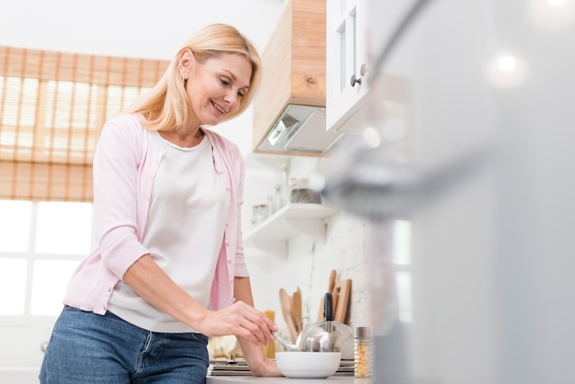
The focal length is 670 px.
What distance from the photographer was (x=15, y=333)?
3.66m

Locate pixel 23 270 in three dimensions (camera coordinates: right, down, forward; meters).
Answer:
(-1.51, 0.45, 3.80)

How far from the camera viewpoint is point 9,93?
12.1ft

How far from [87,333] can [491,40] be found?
3.31 feet

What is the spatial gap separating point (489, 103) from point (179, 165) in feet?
3.34

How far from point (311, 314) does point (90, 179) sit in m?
1.54

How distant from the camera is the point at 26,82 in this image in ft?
12.2

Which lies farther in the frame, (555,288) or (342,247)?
(342,247)

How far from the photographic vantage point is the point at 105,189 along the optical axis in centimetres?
127

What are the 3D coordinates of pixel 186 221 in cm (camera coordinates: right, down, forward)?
(-21, 6, 136)

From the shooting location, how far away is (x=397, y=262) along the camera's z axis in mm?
519

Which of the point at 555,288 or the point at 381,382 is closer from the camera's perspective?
the point at 555,288

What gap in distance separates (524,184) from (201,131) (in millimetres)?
1163

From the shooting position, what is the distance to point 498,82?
1.38 feet

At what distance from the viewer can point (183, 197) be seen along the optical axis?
1353 millimetres

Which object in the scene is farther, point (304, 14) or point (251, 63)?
point (304, 14)

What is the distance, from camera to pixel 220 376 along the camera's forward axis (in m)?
1.37

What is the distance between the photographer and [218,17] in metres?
3.96

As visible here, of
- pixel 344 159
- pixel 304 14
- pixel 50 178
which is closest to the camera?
pixel 344 159

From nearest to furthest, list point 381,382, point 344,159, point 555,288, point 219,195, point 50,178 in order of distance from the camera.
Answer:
point 555,288 → point 381,382 → point 344,159 → point 219,195 → point 50,178

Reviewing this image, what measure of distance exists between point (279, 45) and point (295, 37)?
7.7 inches

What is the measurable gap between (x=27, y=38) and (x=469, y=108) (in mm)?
3759

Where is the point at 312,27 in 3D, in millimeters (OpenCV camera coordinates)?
(78, -507, 2045)
